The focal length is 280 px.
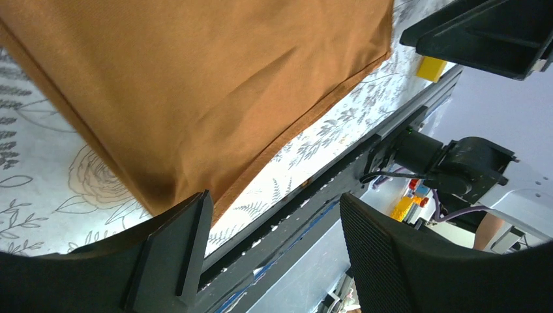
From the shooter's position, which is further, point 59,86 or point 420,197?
point 420,197

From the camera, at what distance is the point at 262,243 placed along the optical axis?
0.934 feet

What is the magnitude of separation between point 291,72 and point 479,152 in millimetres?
341

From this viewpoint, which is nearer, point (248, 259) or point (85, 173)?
point (85, 173)

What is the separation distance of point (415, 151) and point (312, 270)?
0.264 m

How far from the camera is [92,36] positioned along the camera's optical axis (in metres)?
0.095

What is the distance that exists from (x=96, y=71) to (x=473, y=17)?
24.7 cm

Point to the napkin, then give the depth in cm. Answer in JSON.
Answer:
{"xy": [195, 85], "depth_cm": 13.8}

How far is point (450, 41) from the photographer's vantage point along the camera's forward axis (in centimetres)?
21.6

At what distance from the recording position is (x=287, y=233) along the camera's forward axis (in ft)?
1.058

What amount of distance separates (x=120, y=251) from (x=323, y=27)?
7.03 inches

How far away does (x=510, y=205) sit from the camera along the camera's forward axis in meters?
0.361

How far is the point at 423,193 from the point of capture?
3.372 feet

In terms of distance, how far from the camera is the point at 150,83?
0.119 meters

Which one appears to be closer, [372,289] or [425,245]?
[425,245]

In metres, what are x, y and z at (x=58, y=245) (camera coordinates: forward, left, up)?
(0.125, 0.099, -0.039)

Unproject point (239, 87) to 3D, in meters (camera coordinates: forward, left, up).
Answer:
(0.161, 0.022, 0.041)

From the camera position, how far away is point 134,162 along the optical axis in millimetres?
131
